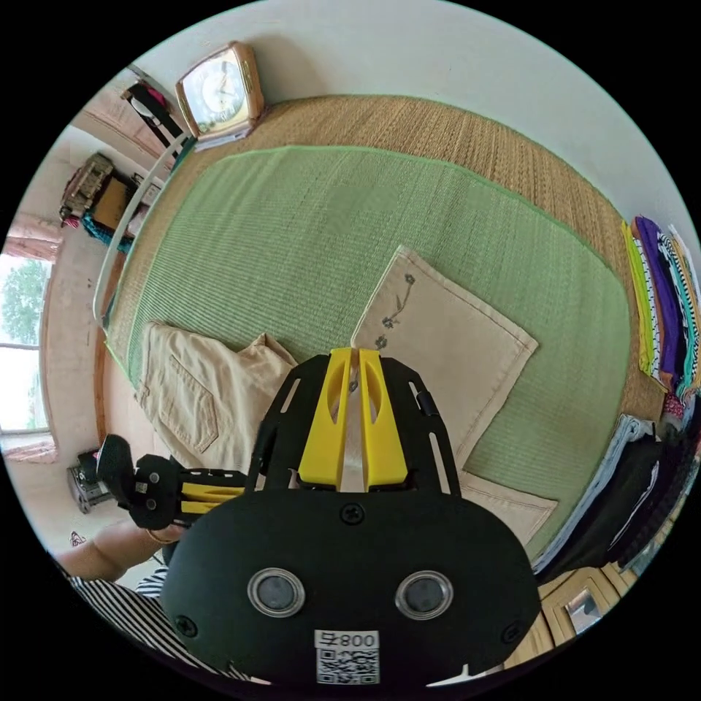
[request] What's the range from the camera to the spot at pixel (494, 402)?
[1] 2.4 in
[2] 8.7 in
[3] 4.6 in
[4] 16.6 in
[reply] [2]
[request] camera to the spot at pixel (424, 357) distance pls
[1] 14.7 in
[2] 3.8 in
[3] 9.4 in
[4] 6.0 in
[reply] [3]
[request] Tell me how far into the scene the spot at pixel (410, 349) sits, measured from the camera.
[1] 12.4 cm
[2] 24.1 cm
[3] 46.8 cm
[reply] [2]
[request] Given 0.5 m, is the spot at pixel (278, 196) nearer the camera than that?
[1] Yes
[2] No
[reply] [1]
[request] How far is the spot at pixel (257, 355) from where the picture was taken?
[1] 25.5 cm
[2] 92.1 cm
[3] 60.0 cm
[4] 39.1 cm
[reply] [1]
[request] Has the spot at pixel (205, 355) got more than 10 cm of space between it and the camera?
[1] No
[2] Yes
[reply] [2]
